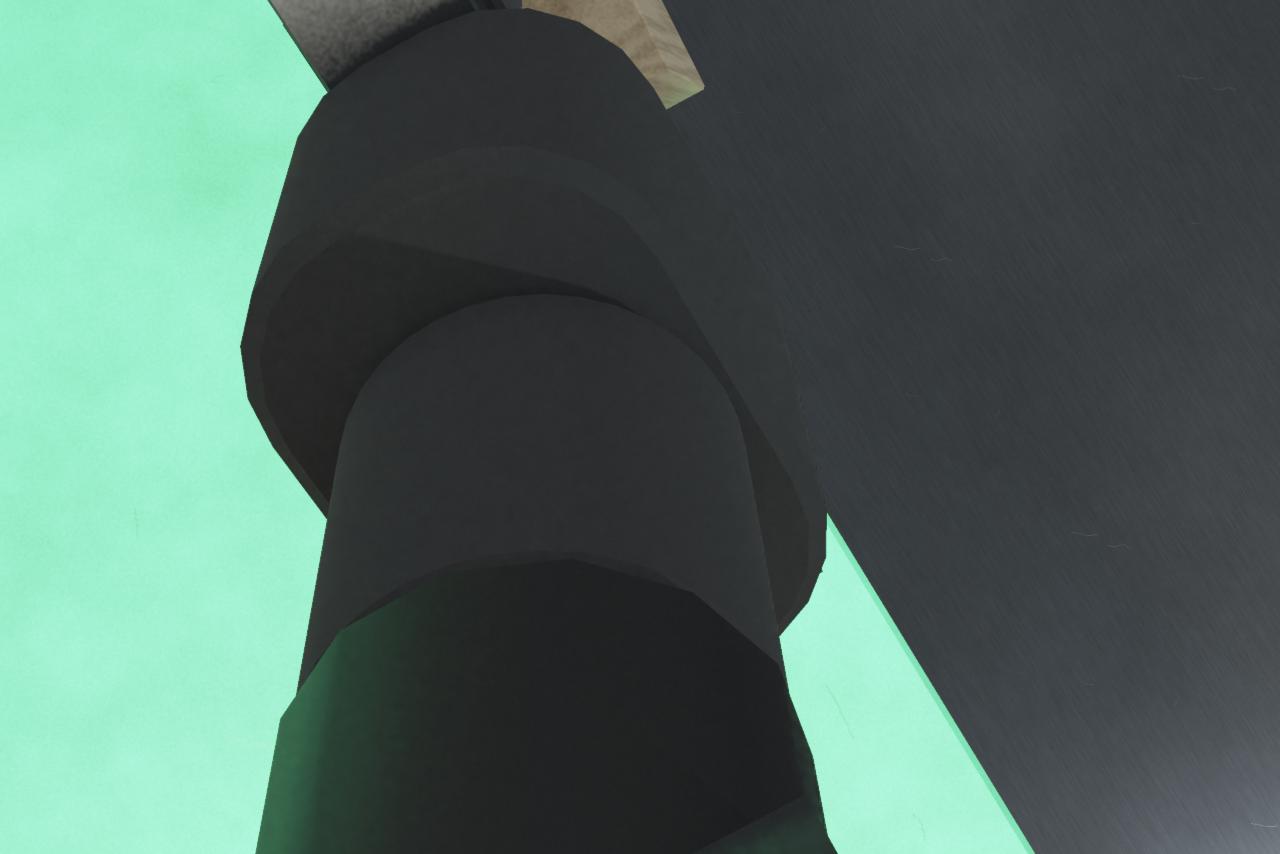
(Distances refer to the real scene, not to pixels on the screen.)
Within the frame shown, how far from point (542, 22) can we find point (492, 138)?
4.2 centimetres

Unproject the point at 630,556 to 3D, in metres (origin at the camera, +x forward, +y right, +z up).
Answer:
(0.176, -0.001, -0.011)

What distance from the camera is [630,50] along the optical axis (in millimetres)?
348

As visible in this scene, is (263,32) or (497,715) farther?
(263,32)

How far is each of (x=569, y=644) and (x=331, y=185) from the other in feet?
0.278

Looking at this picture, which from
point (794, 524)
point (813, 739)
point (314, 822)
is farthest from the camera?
point (813, 739)

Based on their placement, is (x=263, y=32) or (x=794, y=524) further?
(x=263, y=32)

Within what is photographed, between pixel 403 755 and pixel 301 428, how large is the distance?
8.4 cm

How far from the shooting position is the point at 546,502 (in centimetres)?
18.1

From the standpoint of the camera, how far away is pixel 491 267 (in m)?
0.221

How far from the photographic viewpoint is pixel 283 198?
0.800ft

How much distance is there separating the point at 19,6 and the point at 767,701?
19.89 inches

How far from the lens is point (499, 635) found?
16.3 cm

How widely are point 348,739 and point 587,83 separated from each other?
10.6 cm

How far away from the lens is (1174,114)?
1449 millimetres

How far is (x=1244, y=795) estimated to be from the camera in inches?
55.87

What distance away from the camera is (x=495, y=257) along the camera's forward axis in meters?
0.220

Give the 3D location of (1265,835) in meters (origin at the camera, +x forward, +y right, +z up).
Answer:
(1.417, 0.436, -0.285)

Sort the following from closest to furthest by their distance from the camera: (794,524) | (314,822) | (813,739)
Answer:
(314,822) → (794,524) → (813,739)

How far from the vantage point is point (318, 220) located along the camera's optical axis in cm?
22.0

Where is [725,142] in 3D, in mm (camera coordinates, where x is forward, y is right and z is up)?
(1449, 61, 203)

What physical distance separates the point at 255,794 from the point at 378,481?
42.1 centimetres
